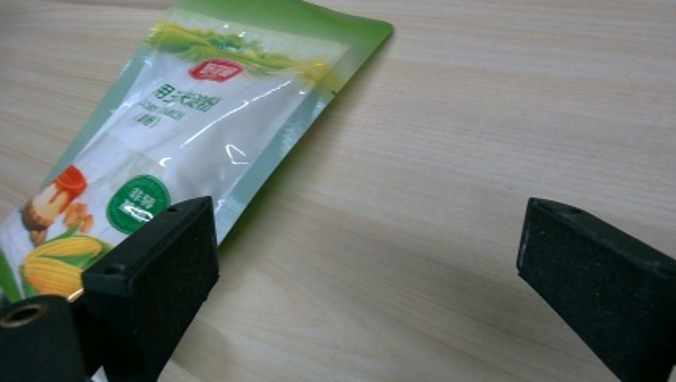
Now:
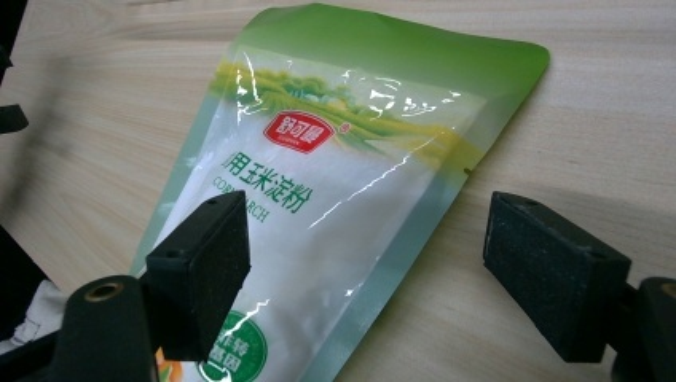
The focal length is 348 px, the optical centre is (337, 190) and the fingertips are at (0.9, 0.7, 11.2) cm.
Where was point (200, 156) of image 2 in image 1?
[128, 96]
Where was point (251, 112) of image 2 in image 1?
[179, 59]
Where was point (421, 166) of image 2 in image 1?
[302, 83]
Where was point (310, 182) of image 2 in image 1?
[220, 95]
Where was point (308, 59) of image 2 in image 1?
[231, 21]
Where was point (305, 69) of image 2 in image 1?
[228, 28]
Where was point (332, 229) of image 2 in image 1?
[232, 123]
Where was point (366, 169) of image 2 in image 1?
[263, 86]
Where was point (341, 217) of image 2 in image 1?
[241, 113]
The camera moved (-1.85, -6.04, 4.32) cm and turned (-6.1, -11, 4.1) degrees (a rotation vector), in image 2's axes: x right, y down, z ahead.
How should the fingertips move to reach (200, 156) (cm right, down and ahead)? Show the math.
Same point in image 1: (128, 96)
Lens distortion: small
With the camera's turn undone = (128, 96) rotated by (6.1, 11, -4.1) degrees = (199, 78)
Disparity in y = 78 - 156 = -78 px
Pixels from centre = 78 - 190 = -112 px
Depth = (focal length · move down - pixels from centre · move ahead) / disparity = (348 · (-6.04) - (-112) · 4.32) / (-78) = (-2101.92 - (-483.84)) / (-78) = -1618.08 / (-78) = 20.7 cm
Right of the camera = (x - centre x) · depth / focal length = (200 - 337) · 20.7 / 348 = -8.1 cm
Down from the camera = (y - centre y) · depth / focal length = (156 - 190) · 20.7 / 348 = -2.0 cm
From the fingertips = (right, down, depth) - fingertips = (-8.1, -2.0, 20.7) - (0.9, 0.7, 11.2) = (-9.0, -2.7, 9.5) cm
Would closing now pinch that exact spot? no
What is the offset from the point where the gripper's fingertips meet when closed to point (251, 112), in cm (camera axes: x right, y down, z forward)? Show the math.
Same point in image 1: (179, 59)
Lens distortion: small
With the camera's turn undone = (179, 59) rotated by (6.1, 11, -4.1) degrees = (239, 35)
Disparity in y = 35 - 112 = -77 px
Pixels from centre = 35 - 190 = -155 px
Depth = (focal length · move down - pixels from centre · move ahead) / disparity = (348 · (-6.04) - (-155) · 4.32) / (-77) = (-2101.92 - (-669.6)) / (-77) = -1432.32 / (-77) = 18.6 cm
Right of the camera = (x - centre x) · depth / focal length = (251 - 337) · 18.6 / 348 = -4.6 cm
Down from the camera = (y - centre y) · depth / focal length = (112 - 190) · 18.6 / 348 = -4.2 cm
From the fingertips = (right, down, depth) - fingertips = (-4.6, -4.2, 18.6) - (0.9, 0.7, 11.2) = (-5.5, -4.9, 7.4) cm
Would closing now pinch that exact spot? no
